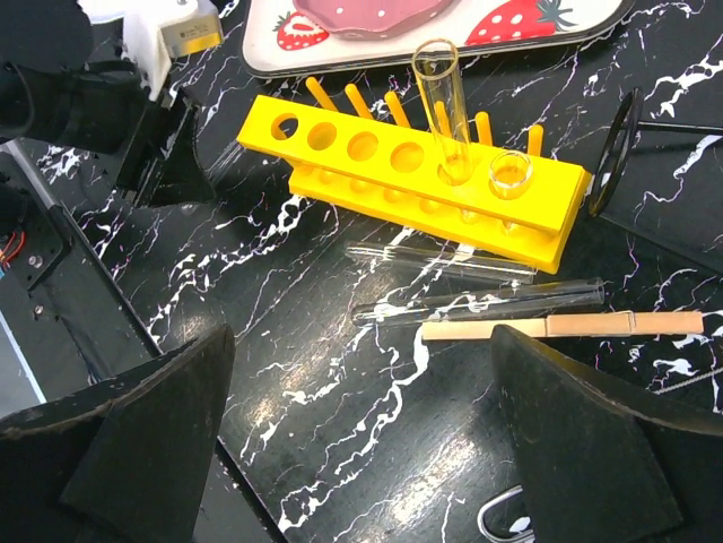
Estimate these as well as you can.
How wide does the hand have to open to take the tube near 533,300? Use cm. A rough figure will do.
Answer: The tube near 533,300: about 2 cm.
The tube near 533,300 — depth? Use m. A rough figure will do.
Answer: 0.32 m or so.
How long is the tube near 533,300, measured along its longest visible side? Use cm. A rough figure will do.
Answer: That's around 18 cm.
